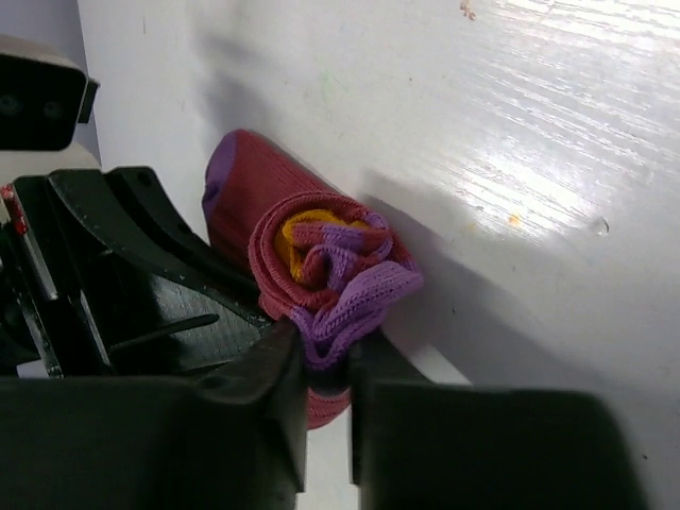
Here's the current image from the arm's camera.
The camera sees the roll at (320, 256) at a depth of 12.6 centimetres.
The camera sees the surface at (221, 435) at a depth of 4.8 centimetres.
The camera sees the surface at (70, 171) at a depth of 17.2 centimetres.
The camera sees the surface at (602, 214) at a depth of 9.3 centimetres.
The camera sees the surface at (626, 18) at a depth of 8.2 centimetres.
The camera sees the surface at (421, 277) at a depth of 12.7 centimetres.
